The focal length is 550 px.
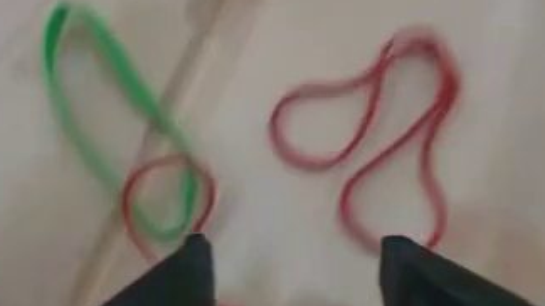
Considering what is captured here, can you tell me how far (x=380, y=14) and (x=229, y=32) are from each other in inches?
2.19

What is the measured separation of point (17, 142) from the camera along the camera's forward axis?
15.8cm

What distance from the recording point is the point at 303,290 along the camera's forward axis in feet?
0.545

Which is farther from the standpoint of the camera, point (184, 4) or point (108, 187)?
point (184, 4)

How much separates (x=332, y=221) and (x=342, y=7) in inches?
2.98

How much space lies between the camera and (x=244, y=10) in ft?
0.607

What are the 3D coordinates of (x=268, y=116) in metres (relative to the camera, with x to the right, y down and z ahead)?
(-0.002, -0.012, 0.177)

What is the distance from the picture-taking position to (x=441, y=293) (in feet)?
0.264

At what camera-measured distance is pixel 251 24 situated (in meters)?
0.184

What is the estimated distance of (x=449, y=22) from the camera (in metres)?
0.202

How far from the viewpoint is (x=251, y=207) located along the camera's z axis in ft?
0.553

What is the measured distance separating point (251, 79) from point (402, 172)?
5.9 cm

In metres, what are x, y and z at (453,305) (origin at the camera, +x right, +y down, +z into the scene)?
(0.025, 0.021, 0.077)

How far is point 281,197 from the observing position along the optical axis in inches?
6.75

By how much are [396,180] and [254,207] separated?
4.9cm

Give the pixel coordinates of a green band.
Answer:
(120,108)

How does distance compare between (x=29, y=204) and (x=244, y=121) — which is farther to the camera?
(x=244, y=121)

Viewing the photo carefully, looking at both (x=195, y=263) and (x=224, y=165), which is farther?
(x=224, y=165)
